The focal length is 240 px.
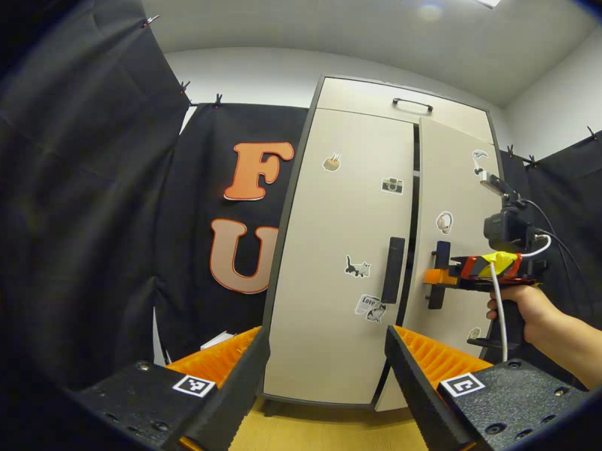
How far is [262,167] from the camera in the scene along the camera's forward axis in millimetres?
986

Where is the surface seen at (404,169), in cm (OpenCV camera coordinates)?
(23.2, -14.3, 48.8)

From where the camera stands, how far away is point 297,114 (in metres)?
1.038

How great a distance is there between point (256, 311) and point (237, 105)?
1.130 meters

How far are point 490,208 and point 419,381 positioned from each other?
0.557 metres

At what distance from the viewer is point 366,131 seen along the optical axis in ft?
1.705

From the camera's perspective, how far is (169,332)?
81.9 centimetres

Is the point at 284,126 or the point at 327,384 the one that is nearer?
the point at 327,384

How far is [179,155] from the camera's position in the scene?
932 mm

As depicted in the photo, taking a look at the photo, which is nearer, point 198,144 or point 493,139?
point 493,139

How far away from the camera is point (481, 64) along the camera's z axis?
3.925ft

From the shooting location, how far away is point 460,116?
515 millimetres

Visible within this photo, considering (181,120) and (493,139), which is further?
(181,120)

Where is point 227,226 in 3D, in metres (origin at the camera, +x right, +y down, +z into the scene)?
(-0.302, 0.009, 0.958)

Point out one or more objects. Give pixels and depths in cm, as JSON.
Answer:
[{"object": "small white sticker", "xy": [370, 306], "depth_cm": 44.5}]

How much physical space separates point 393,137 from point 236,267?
2.563ft

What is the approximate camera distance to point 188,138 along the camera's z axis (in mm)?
966

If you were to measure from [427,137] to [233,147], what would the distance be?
2.723 feet
